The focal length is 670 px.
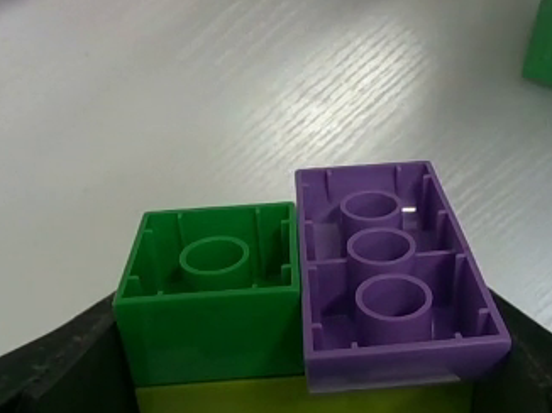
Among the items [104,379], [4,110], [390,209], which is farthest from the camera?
[4,110]

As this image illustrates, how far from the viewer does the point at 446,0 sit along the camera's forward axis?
0.816 feet

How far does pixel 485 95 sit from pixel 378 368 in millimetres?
170

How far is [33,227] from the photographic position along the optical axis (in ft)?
0.800

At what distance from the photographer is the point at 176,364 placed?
12.4 centimetres

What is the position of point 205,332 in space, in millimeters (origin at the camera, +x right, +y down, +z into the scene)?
(-12, 23, 121)

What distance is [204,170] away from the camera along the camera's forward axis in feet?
0.805

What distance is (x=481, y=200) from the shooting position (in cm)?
24.7

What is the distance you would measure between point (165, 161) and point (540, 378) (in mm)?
180

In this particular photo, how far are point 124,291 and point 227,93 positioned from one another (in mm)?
138

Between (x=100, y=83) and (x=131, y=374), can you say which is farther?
(x=100, y=83)

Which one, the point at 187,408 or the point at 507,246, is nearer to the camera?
the point at 187,408

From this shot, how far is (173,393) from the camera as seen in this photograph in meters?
0.127

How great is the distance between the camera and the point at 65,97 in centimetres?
24.5

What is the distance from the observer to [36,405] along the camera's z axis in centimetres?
8.7

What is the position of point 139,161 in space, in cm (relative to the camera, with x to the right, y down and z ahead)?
(-4.9, -1.6, 24.5)

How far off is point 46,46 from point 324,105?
0.102 meters

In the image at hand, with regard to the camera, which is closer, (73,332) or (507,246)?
(73,332)

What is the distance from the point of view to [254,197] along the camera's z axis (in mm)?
245

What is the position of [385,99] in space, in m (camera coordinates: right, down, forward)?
(0.041, -0.040, 0.247)

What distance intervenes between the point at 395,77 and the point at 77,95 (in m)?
0.116

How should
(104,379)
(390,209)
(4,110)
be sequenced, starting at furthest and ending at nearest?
(4,110) → (390,209) → (104,379)
